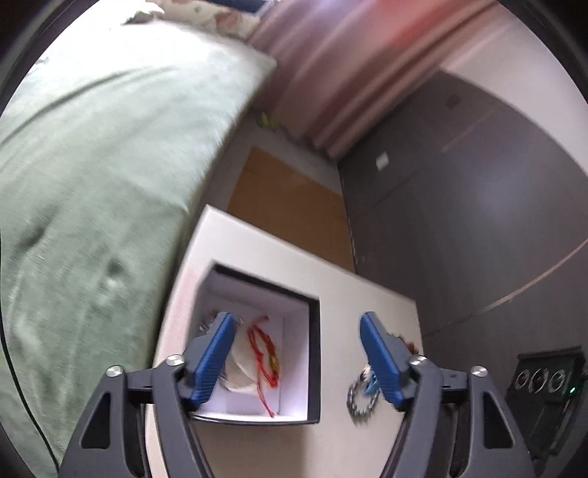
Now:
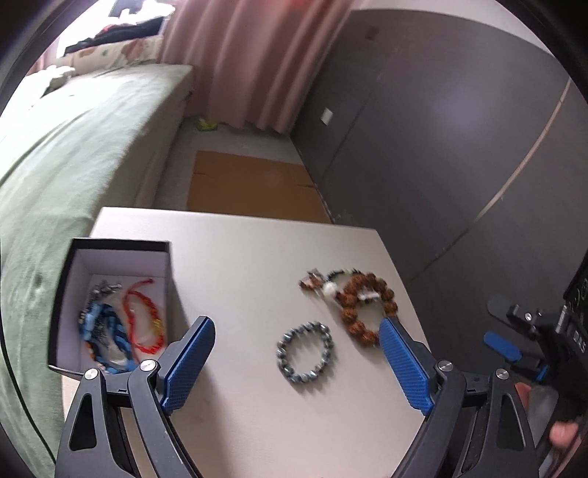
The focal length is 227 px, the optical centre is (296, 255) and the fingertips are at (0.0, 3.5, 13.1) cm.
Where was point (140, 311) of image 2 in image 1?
[264, 349]
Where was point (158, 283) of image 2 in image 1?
[272, 321]
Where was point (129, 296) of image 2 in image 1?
[255, 332]
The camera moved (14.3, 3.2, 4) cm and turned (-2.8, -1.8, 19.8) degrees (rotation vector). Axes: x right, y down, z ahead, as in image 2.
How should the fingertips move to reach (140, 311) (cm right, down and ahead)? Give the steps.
In image 1: (264, 349)
Lens distortion: too large to triangulate
Estimated depth ≈ 16.2 cm
Right of the camera ≈ -13.8 cm
Down from the camera ≈ 5.0 cm
From the fingertips = (right, down, depth) − fingertips = (-13.8, 5.0, 16.2) − (0.0, 3.5, 13.1) = (-13.8, 1.5, 3.1) cm
Between the fingers? no
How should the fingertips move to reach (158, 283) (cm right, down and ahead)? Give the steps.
In image 1: (272, 321)
Lens distortion: too large to triangulate
Estimated depth ≈ 19.1 cm
Right of the camera ≈ -13.5 cm
Down from the camera ≈ 2.7 cm
From the fingertips = (right, down, depth) − fingertips = (-13.5, 2.7, 19.1) − (0.0, 3.5, 13.1) = (-13.5, -0.8, 6.0) cm
Between the fingers? no
